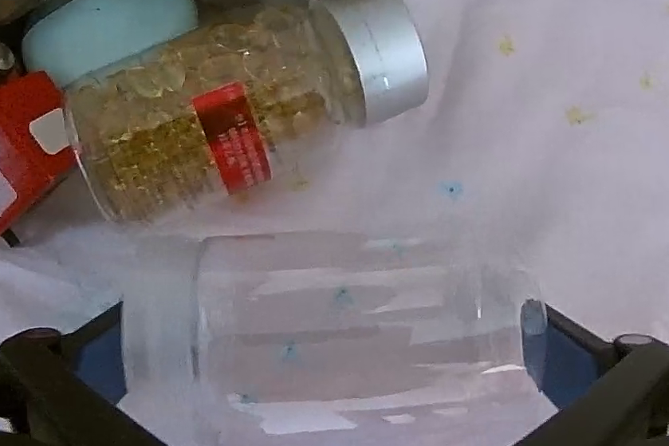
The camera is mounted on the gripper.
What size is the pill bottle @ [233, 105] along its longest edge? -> 91 millimetres
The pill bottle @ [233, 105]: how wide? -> 42 millimetres
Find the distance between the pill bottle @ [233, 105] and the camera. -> 138 millimetres
